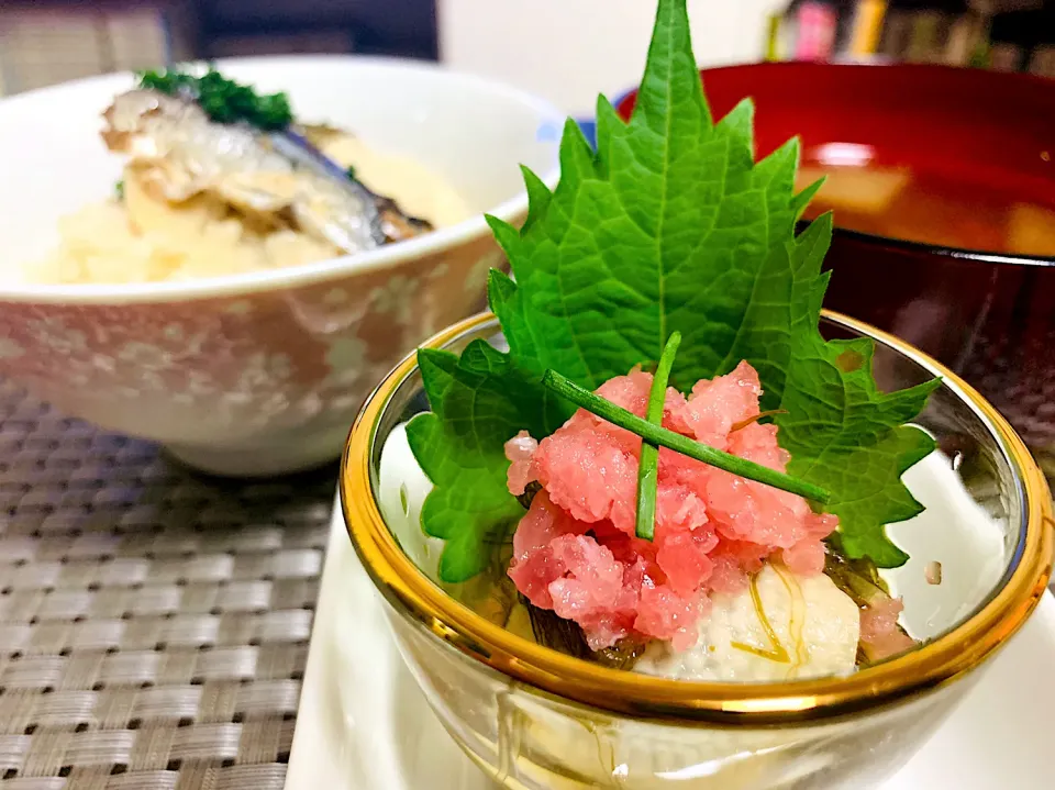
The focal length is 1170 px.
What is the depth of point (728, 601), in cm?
12.4
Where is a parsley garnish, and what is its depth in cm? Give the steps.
Location: (223, 98)
Opposite edges: (140, 74), (292, 119)
Size in pixels = √((292 - 140)² + (119 - 74)²) = 159 px
True size ≈ 3.0 cm
Distance from the camera = focal length × true size / size in pixels = 1170 × 3.0 / 159 = 22.1 cm
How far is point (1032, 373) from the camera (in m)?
0.16
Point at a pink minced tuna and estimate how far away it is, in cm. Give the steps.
Location: (687, 514)
Opposite edges: (512, 560), (783, 468)
Size in pixels = √((783 - 512)² + (560 - 468)²) = 286 px
True size ≈ 3.0 cm
Distance from the camera = focal length × true size / size in pixels = 1170 × 3.0 / 286 = 12.3 cm
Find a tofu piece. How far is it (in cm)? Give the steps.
Location: (768, 633)
Opposite edges: (634, 666), (858, 613)
Size in pixels = √((858 - 634)² + (666 - 613)²) = 230 px
True size ≈ 2.4 cm
Distance from the camera = focal length × true size / size in pixels = 1170 × 2.4 / 230 = 12.2 cm
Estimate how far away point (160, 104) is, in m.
0.21
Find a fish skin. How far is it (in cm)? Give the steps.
Location: (236, 168)
Opposite edges: (104, 113), (384, 232)
Size in pixels = √((384 - 104)² + (232 - 113)²) = 304 px
True size ≈ 5.3 cm
Distance from the camera = focal length × true size / size in pixels = 1170 × 5.3 / 304 = 20.4 cm
